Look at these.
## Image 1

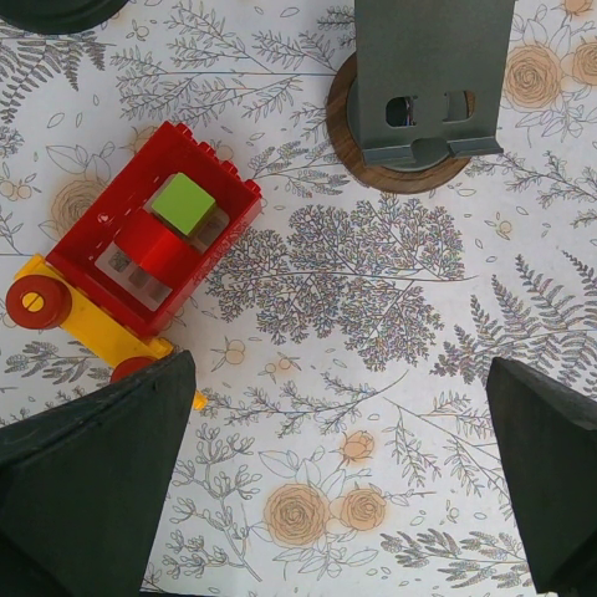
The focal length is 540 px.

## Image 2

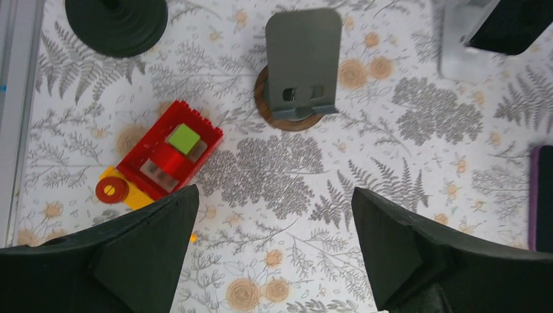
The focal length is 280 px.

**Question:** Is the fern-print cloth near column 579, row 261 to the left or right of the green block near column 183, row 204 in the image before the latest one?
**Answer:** Right

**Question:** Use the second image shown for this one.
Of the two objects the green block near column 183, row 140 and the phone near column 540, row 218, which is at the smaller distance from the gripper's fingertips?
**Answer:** The green block

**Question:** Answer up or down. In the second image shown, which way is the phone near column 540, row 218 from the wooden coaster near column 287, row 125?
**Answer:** Down

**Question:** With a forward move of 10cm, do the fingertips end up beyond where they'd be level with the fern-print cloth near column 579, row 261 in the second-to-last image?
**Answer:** No

